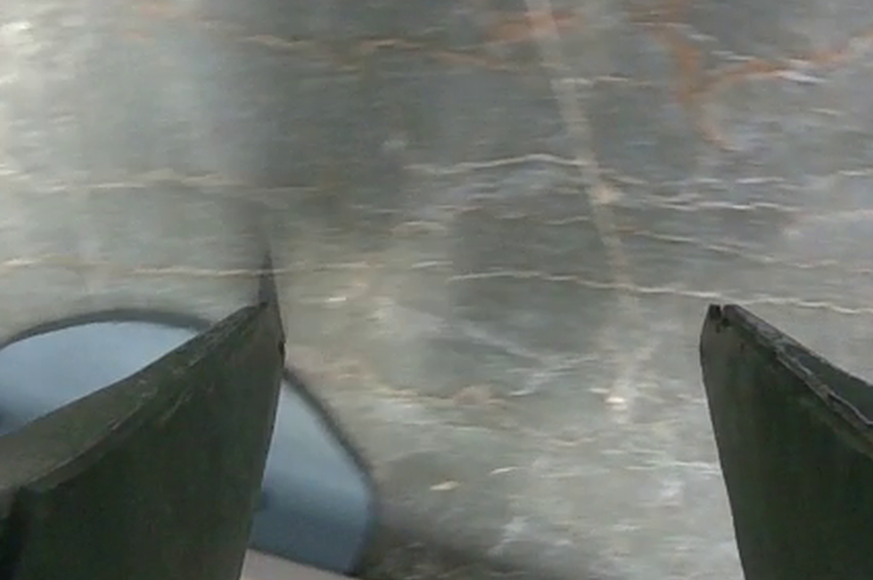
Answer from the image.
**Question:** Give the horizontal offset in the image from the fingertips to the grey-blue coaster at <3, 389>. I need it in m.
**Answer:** left by 0.084

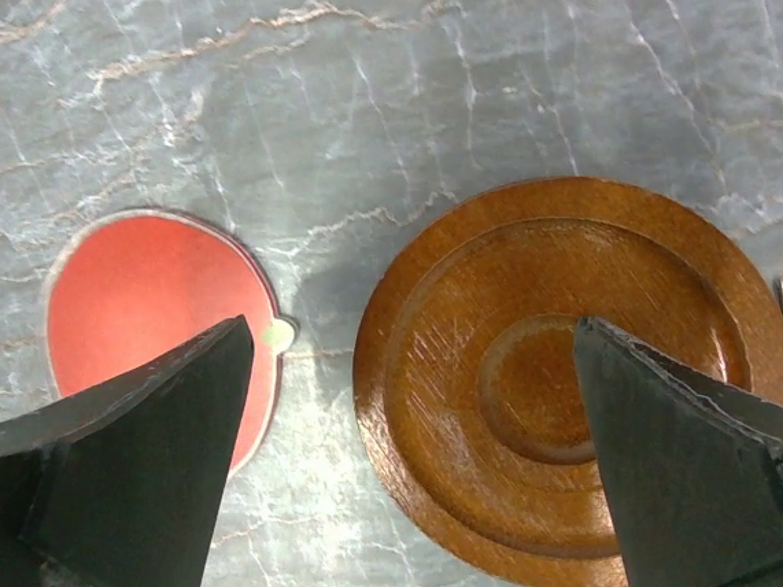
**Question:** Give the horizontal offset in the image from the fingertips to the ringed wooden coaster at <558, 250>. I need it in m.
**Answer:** right by 0.037

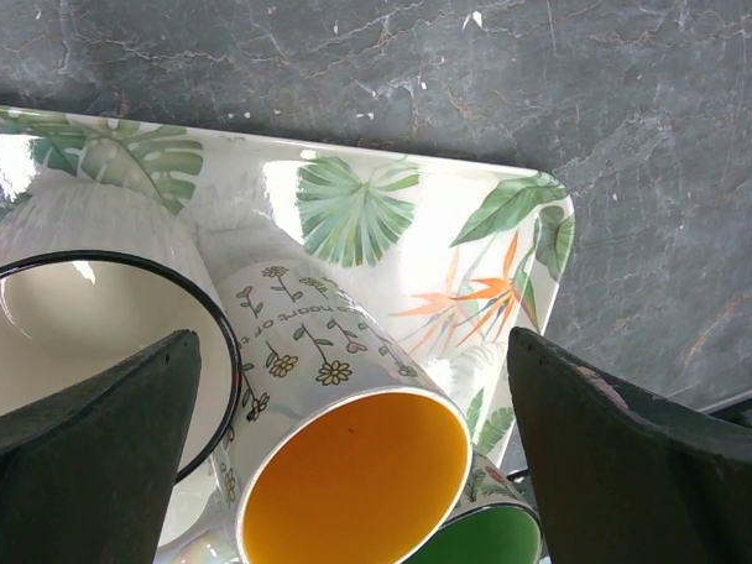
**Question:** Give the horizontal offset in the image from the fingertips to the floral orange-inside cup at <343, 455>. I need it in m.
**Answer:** left by 0.004

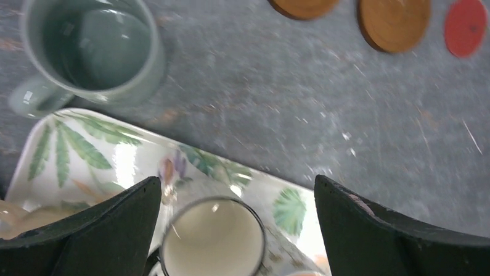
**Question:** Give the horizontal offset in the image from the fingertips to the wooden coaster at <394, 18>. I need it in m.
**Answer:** right by 0.207

